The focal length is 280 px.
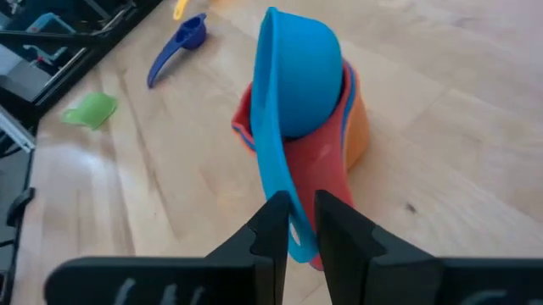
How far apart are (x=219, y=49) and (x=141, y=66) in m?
0.18

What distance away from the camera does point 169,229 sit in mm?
248

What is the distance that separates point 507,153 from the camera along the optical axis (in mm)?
151

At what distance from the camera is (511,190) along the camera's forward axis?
14.3 cm

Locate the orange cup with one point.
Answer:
(356, 127)

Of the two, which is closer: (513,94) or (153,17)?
(513,94)

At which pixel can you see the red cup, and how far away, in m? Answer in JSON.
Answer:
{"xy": [316, 170], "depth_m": 0.140}

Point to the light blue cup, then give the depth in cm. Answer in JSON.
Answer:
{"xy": [297, 80], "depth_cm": 13.0}

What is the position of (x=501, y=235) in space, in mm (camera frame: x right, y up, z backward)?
(114, -41, -136)

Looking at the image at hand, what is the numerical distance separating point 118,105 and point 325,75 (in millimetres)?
405

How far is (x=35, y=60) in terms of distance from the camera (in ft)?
7.24

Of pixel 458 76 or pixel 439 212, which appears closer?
pixel 439 212

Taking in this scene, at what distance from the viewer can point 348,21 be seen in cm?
27.0

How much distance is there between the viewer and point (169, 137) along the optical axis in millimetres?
320

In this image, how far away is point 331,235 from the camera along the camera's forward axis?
81 mm

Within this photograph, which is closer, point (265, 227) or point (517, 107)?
point (265, 227)

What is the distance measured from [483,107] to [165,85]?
1.193 ft

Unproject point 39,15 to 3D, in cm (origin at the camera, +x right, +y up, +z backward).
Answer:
(-175.3, 103.9, -204.5)

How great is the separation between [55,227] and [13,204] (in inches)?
5.92

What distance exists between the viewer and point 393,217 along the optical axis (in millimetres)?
164
